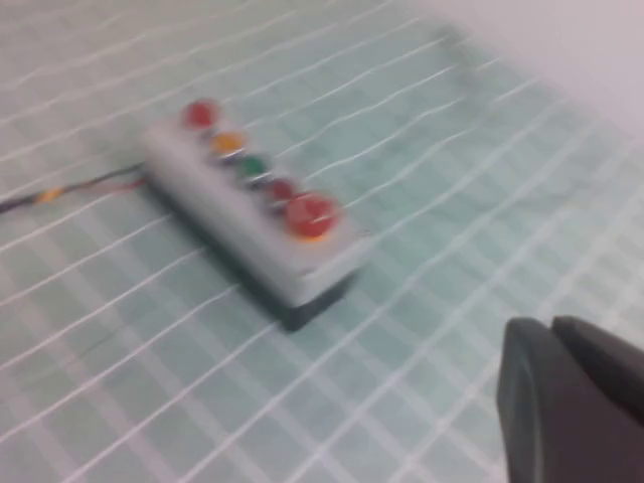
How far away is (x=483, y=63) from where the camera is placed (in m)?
0.776

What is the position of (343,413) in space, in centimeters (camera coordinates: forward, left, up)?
(42.3, -2.1, -11.5)

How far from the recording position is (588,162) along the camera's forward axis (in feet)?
2.204

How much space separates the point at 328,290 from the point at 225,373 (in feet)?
0.320

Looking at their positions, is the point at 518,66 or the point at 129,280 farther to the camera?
the point at 518,66

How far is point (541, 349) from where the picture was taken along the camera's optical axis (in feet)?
0.295

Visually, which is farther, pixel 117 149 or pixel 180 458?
pixel 117 149

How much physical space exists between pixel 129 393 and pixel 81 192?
201 mm

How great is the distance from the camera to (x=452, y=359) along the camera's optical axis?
468 mm

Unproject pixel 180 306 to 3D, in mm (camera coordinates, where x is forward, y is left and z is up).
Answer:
(461, 101, -44)

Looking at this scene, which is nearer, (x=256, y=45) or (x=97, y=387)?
(x=97, y=387)

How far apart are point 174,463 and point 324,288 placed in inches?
6.17

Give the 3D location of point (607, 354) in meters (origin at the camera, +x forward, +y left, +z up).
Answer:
(0.090, -0.043, -0.016)

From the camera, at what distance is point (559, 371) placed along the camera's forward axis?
8.0cm

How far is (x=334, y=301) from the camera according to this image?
48.2cm

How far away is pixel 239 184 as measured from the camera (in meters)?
0.470

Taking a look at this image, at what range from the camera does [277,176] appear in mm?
475

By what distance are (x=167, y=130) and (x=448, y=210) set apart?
26.9 cm

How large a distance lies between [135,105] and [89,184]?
123mm

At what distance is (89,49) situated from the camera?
667mm

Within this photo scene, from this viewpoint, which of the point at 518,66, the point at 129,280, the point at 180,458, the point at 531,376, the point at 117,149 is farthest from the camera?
the point at 518,66

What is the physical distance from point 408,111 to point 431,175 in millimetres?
107

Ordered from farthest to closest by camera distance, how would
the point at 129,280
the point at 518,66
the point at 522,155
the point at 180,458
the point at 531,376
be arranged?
1. the point at 518,66
2. the point at 522,155
3. the point at 129,280
4. the point at 180,458
5. the point at 531,376
